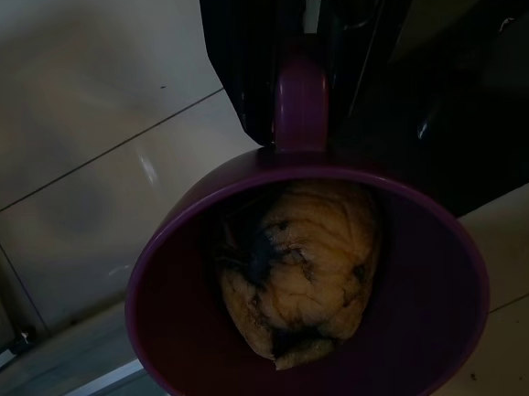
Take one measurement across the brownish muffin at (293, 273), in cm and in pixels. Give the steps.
Actual size ~ 5.6 cm
Edge pixels: (223, 297), (378, 246)
Size in pixels = sqrt((378 - 223)**2 + (297 - 246)**2) = 163 px
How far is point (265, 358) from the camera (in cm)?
13.9
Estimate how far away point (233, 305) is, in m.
0.127
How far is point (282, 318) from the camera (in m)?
0.119
